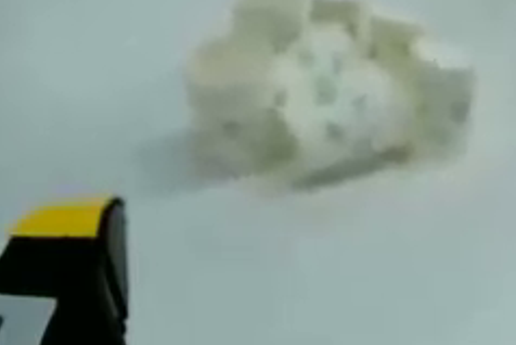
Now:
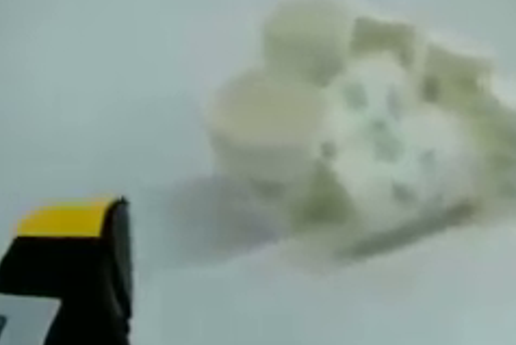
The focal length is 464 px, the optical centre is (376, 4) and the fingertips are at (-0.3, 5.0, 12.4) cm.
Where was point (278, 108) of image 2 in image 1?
[242, 64]
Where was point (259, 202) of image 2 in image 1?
[224, 144]
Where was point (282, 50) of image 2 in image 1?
[249, 22]
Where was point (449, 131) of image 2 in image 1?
[384, 85]
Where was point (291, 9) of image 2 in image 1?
out of view
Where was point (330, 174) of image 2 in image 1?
[282, 120]
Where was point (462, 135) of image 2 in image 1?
[391, 86]
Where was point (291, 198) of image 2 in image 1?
[249, 138]
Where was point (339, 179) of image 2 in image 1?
[288, 123]
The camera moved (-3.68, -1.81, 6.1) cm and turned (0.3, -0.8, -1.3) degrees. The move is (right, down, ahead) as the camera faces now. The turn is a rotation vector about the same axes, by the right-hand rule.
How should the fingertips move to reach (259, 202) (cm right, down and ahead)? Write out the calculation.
Same point in image 1: (224, 144)
Lens distortion: too large to triangulate
Depth ≈ 24.1 cm
Right of the camera ≈ -6.7 cm
Down from the camera ≈ 11.3 cm
From the fingertips = (right, down, depth) - fingertips = (-6.7, 11.3, 24.1) - (-0.3, 5.0, 12.4) = (-6.4, 6.3, 11.7) cm
Between the fingers? no
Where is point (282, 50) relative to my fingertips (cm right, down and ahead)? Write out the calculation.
Same point in image 1: (249, 22)
Lens distortion: too large to triangulate
Depth ≈ 34.5 cm
Right of the camera = (x - centre x) * depth / focal length = (282 - 376) * 34.5 / 464 = -7.0 cm
Down from the camera = (y - centre y) * depth / focal length = (50 - 4) * 34.5 / 464 = 3.4 cm
From the fingertips = (right, down, depth) - fingertips = (-7.0, 3.4, 34.5) - (-0.3, 5.0, 12.4) = (-6.7, -1.6, 22.1) cm
Between the fingers? no
